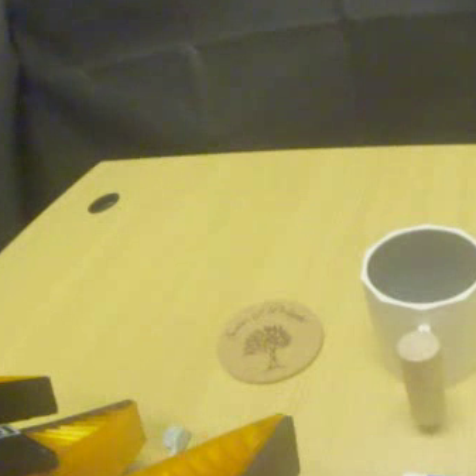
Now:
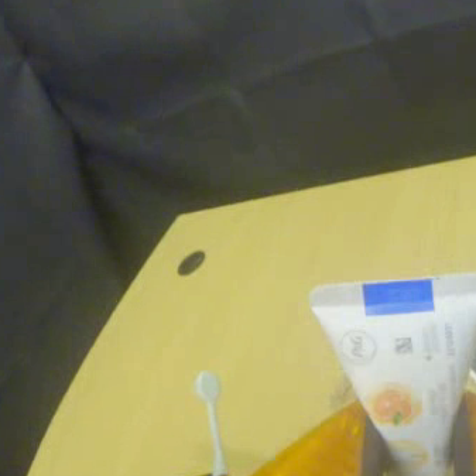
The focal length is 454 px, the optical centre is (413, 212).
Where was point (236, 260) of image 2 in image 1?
[149, 205]
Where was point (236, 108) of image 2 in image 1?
[186, 67]
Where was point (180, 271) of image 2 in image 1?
[90, 209]
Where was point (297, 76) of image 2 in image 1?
[252, 47]
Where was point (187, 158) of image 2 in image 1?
[124, 111]
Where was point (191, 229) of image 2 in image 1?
[110, 174]
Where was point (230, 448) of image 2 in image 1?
[103, 376]
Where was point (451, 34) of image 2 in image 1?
[406, 31]
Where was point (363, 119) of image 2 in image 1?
[302, 98]
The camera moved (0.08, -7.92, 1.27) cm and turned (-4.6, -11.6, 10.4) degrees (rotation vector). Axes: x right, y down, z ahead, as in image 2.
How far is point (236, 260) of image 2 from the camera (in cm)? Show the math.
In image 1: (149, 205)
Lens distortion: too large to triangulate
Depth by eye ≈ 60.0 cm
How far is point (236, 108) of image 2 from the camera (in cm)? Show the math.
In image 1: (186, 67)
Lens distortion: too large to triangulate
Depth by eye ≈ 74.9 cm
